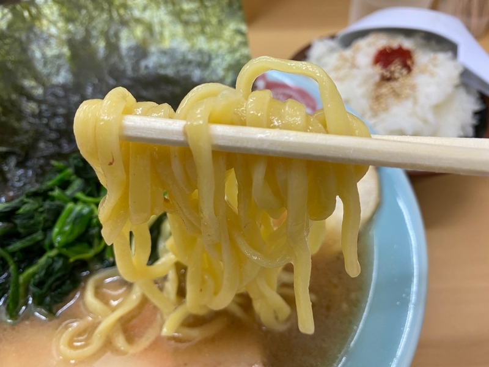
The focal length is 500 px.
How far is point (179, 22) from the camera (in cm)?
30.2
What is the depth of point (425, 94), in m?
0.28
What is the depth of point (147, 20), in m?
0.30
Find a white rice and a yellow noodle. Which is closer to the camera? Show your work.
White rice: at (423, 79), depth ≈ 28.6 cm
Yellow noodle: at (216, 206), depth ≈ 15.6 cm
Compare the depths: 15.6 < 28.6
Closer to the camera: yellow noodle
